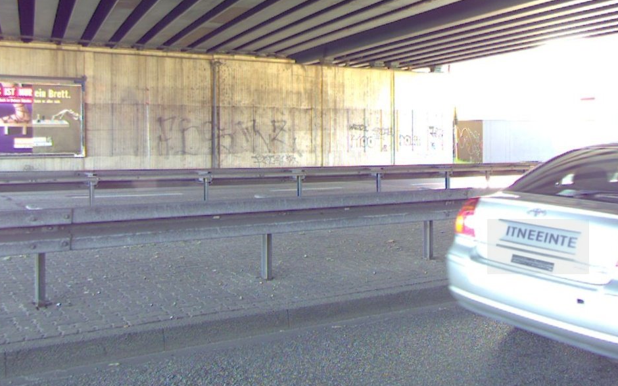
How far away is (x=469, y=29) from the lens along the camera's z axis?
23.8 metres

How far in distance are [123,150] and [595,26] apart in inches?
723

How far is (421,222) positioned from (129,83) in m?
20.6

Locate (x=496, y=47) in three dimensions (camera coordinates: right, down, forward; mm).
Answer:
(8719, -6524, 29908)

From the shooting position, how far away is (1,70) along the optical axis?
22232 millimetres

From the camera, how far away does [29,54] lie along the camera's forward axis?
23.2m

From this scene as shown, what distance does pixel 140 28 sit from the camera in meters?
25.5

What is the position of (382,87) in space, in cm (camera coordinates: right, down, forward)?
(366, -504, 3204)

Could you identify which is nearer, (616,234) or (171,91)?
(616,234)

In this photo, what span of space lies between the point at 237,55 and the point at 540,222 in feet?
82.2

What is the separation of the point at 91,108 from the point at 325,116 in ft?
35.9

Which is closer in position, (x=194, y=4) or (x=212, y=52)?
(x=194, y=4)

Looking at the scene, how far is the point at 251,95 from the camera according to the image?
92.6 feet

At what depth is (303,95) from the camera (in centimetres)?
2962

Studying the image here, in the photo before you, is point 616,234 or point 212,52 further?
point 212,52

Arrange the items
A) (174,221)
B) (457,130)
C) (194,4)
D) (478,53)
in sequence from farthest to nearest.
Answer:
(457,130) → (478,53) → (194,4) → (174,221)

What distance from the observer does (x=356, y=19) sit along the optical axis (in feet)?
73.5

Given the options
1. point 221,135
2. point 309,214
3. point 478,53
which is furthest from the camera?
point 478,53

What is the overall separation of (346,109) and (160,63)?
938cm

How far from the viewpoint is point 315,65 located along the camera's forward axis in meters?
29.9

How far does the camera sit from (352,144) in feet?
103

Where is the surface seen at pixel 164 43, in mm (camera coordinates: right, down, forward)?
(-6129, -6090, 26760)

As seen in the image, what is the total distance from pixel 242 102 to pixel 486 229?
973 inches
